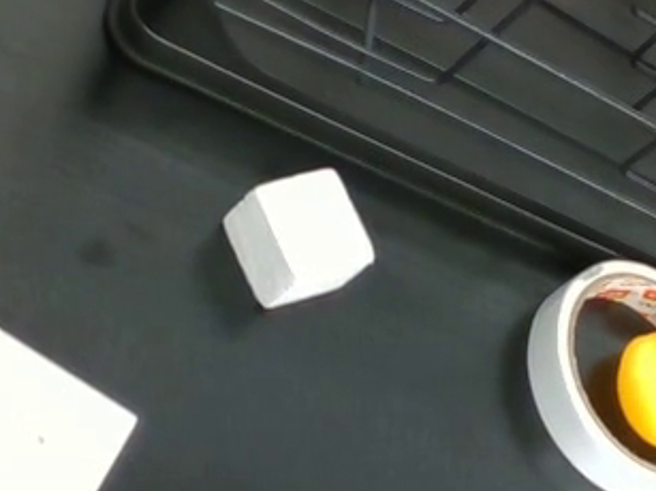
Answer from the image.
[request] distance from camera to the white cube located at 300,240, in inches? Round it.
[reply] 17
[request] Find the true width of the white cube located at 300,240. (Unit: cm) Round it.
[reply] 4
